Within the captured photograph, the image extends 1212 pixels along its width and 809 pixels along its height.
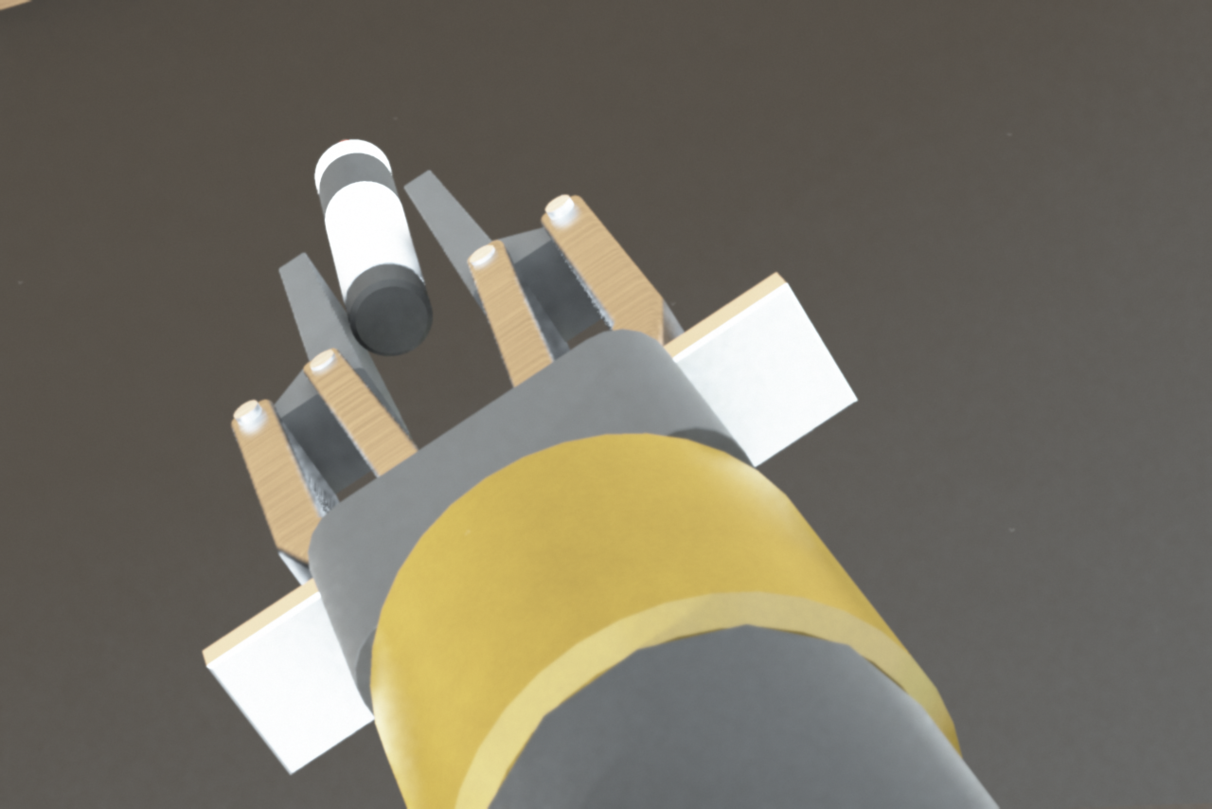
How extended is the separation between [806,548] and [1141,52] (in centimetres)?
221.5

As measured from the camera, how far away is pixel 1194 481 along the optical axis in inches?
81.24

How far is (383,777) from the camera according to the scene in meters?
1.86

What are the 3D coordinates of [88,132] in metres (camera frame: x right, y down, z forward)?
(-0.425, -0.224, 2.475)

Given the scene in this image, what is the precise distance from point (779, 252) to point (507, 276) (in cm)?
182.6

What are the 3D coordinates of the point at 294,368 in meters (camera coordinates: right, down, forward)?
(-0.228, -0.026, 2.203)

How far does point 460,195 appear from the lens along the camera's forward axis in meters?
2.38

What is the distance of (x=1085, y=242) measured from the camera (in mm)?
2300

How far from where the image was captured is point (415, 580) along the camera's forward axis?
15.05 inches

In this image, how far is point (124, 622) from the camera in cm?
198.3

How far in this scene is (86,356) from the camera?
222.3cm

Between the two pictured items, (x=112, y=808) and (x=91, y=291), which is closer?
(x=112, y=808)

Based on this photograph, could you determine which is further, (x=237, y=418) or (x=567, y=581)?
(x=237, y=418)

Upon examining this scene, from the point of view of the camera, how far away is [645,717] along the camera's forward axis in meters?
0.33

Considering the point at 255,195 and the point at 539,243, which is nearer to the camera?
the point at 539,243

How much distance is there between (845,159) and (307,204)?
16.90 inches

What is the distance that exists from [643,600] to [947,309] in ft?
6.26
